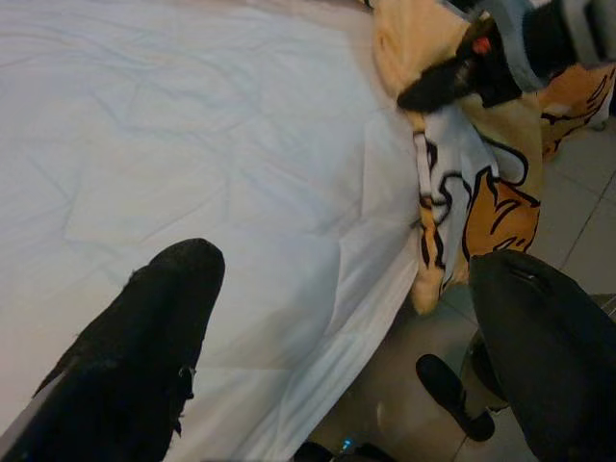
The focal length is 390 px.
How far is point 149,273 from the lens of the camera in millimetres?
79

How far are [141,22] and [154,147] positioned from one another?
17.6 cm

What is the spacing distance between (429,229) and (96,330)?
33.2 cm

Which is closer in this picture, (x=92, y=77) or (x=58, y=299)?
(x=58, y=299)

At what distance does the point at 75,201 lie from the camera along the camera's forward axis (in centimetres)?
31.4

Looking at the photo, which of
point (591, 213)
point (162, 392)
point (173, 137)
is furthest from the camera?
point (591, 213)

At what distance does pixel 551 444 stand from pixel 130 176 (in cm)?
33.2

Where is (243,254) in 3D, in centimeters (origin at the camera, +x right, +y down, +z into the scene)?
(-5.0, 1.6, 30.4)

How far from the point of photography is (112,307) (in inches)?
2.79

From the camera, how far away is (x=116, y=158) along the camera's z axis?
335 mm

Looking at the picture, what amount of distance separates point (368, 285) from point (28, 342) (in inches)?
9.93

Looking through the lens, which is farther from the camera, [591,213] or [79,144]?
[591,213]

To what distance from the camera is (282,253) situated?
31.1 centimetres

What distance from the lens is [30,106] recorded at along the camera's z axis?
359 mm

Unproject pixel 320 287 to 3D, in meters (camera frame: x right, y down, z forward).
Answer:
(0.008, 0.042, 0.317)

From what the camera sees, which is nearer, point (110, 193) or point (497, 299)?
point (497, 299)

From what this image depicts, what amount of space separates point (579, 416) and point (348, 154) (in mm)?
308

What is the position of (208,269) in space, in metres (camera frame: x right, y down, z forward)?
(-0.024, 0.008, 0.093)

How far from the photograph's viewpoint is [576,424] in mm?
63

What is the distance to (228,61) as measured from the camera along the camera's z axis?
39.4cm

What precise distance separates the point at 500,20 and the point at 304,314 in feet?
0.823

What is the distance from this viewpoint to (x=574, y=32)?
0.246 metres

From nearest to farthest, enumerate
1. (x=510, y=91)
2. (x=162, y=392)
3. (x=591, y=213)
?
(x=162, y=392) < (x=510, y=91) < (x=591, y=213)
